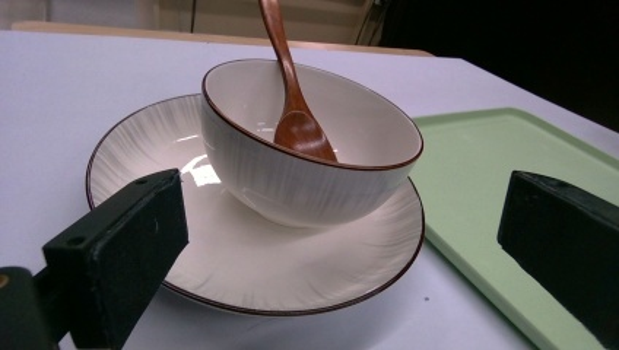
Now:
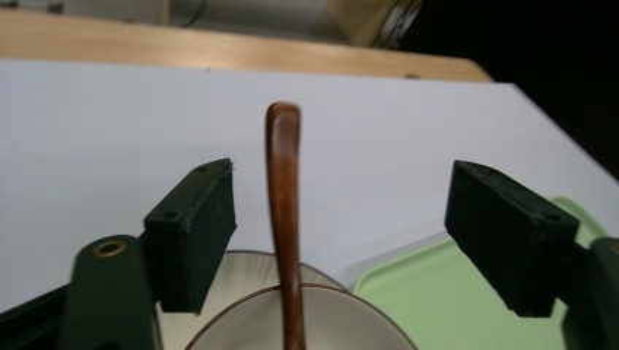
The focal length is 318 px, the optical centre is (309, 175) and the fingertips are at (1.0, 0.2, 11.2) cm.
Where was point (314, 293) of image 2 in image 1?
[305, 71]
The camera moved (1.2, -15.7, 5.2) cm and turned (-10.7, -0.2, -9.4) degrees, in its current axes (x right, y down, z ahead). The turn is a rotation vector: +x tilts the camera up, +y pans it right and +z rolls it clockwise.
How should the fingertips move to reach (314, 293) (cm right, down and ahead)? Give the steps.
Match in image 1: (305, 71)
Lens distortion: small
With the camera's turn undone = (305, 71) rotated by (10.7, 0.2, 9.4) degrees = (329, 1)
Disparity in y = 1 − 293 = -292 px
Pixels from centre = 1 − 175 = -174 px
Depth = (focal length × move down − pixels from centre × move ahead) / disparity = (318 × (-15.7) − (-174) × 5.2) / (-292) = (-4992.6 − (-904.8)) / (-292) = -4087.8 / (-292) = 14.0 cm
Right of the camera = (x − centre x) × depth / focal length = (314 − 309) × 14.0 / 318 = 0.2 cm
Down from the camera = (y − centre y) × depth / focal length = (293 − 175) × 14.0 / 318 = 5.2 cm
Offset = (right, down, depth) − fingertips = (0.2, 5.2, 14.0) − (1.0, 0.2, 11.2) = (-0.8, 5.0, 2.8) cm
If I closed now, would that point be between the fingertips? no
